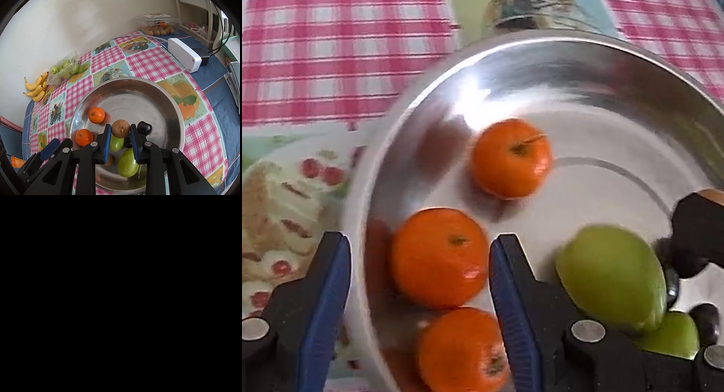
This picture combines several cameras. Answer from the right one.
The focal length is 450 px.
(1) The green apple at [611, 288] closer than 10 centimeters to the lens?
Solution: no
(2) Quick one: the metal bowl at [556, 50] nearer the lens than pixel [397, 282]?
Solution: no
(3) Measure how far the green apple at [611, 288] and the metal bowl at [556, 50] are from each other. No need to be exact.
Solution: roughly 13 centimeters
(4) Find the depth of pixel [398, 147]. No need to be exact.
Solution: It's roughly 19 centimeters from the lens.
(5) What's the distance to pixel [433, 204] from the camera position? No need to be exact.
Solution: 20 centimeters from the camera.
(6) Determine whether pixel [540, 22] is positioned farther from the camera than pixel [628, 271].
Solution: yes
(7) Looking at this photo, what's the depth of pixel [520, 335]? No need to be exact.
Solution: 9 centimeters.
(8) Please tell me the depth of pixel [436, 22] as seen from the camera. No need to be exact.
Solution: Close to 25 centimeters.
